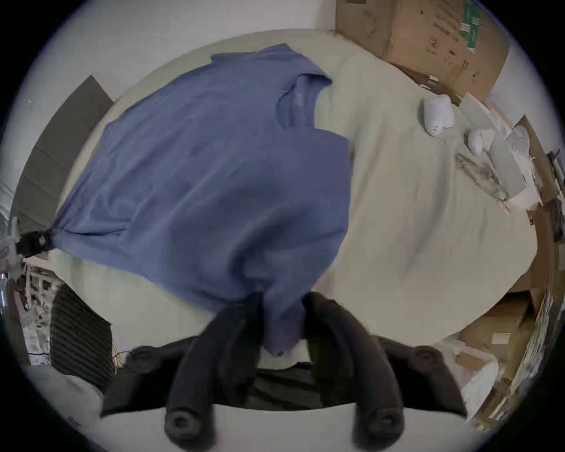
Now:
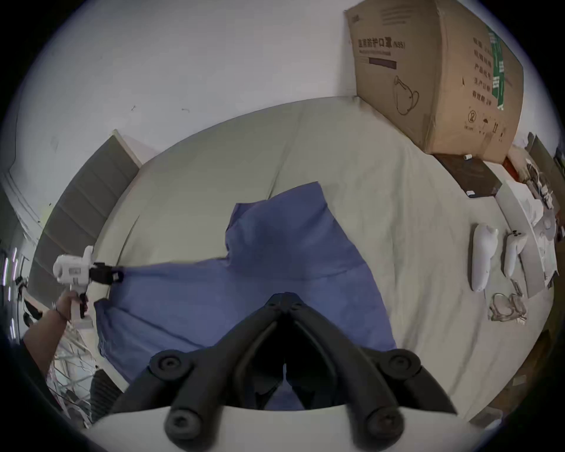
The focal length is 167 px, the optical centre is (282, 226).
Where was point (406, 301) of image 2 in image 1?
[343, 107]
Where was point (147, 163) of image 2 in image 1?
[121, 97]
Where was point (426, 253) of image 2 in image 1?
[366, 90]
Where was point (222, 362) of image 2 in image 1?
on the gripper
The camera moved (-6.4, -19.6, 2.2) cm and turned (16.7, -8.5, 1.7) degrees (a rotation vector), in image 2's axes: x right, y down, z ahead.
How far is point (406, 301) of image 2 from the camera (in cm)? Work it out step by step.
In image 1: (343, 107)
Lens distortion: too large to triangulate
Depth by eye ≈ 16.5 cm
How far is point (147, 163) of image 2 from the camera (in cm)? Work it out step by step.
In image 1: (121, 97)
Lens distortion: too large to triangulate
Depth by eye ≈ 85.9 cm
